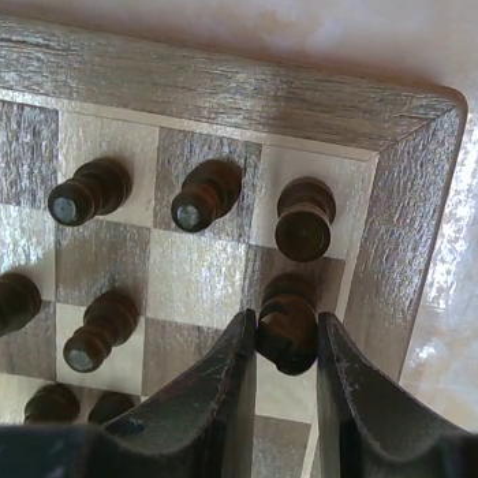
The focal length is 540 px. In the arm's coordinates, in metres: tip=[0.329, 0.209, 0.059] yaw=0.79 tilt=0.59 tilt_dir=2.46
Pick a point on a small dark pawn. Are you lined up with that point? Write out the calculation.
Small dark pawn: at (99, 187)
Where the gripper would land: (289, 326)
Offset right in the image ≈ -0.051 m
Offset up in the image ≈ 0.038 m
Image right, in the arm's axes = (cos(yaw), sin(yaw)) = (cos(0.79), sin(0.79)) = (0.704, 0.710)
Image up, in the arm's axes = (-sin(yaw), cos(yaw)) = (-0.710, 0.704)
Move = offset right × image right + offset up × image up = -0.051 × (0.704, 0.710) + 0.038 × (-0.710, 0.704) = (-0.063, -0.009) m
Goal = tip + move = (0.329, 0.209) + (-0.063, -0.009) = (0.266, 0.200) m
Distance to move = √((-0.063)² + (-0.009)²) = 0.064 m
Lined up (within 0.02 m)? 0.064 ≥ 0.02, so no
